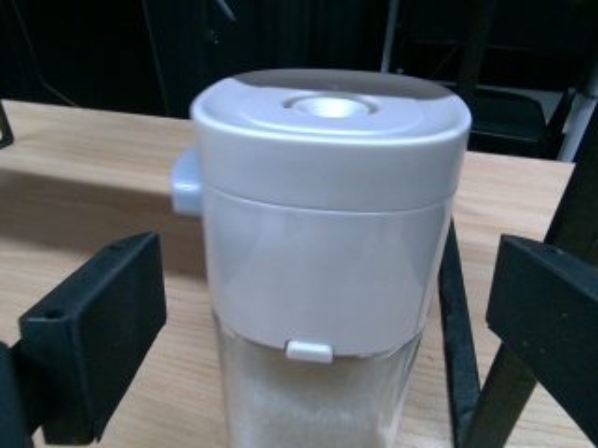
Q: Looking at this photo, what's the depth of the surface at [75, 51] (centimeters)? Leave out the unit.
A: 122.8
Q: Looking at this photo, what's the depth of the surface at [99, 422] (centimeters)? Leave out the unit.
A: 6.6
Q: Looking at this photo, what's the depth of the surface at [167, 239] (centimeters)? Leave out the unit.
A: 28.8
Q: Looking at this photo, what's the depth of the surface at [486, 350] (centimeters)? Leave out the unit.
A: 21.6
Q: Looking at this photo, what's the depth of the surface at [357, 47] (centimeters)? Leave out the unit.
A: 185.9
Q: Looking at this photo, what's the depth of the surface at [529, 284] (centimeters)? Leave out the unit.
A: 8.3
